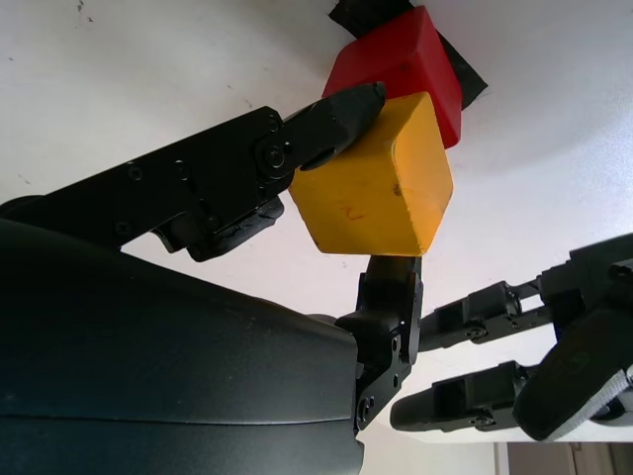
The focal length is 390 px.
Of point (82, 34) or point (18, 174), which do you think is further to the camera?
point (18, 174)

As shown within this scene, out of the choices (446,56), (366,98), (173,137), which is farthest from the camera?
(173,137)

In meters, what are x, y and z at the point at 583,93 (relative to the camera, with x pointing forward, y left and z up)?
(0.192, -0.129, 0.072)

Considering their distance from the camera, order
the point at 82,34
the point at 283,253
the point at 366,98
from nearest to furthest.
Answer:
the point at 366,98 < the point at 82,34 < the point at 283,253

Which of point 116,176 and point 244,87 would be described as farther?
point 244,87

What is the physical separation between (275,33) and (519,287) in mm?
203

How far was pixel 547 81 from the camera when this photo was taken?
191mm

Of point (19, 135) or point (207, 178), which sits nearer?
point (207, 178)

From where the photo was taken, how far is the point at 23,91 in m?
0.281

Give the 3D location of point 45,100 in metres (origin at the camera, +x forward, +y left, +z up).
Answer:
(0.284, 0.207, 0.102)

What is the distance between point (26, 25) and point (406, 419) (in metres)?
0.328

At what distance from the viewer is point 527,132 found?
21.5cm

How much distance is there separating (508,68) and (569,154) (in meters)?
0.069

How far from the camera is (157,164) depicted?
0.077 meters

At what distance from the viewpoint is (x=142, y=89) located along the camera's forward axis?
0.830ft

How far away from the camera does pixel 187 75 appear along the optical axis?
236mm

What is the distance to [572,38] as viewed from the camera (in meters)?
0.174

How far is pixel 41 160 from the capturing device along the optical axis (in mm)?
350

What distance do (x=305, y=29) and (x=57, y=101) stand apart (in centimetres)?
20.4

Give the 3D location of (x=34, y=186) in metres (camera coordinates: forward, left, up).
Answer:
(0.388, 0.294, 0.052)

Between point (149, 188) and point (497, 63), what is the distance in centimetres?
18.1

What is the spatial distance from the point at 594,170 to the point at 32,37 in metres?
0.351

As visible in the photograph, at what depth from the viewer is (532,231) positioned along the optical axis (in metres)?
0.276
